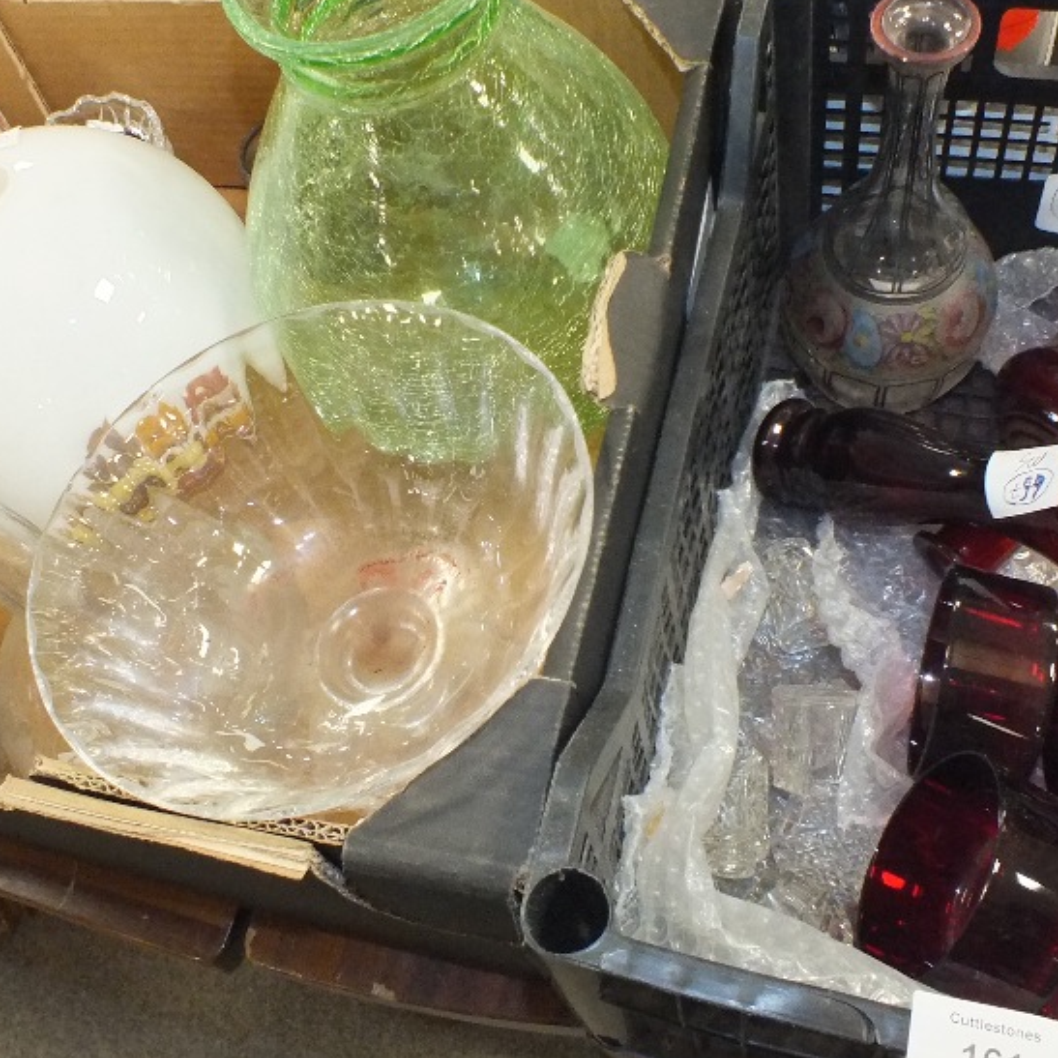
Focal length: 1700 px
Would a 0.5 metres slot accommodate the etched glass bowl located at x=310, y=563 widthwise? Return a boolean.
true
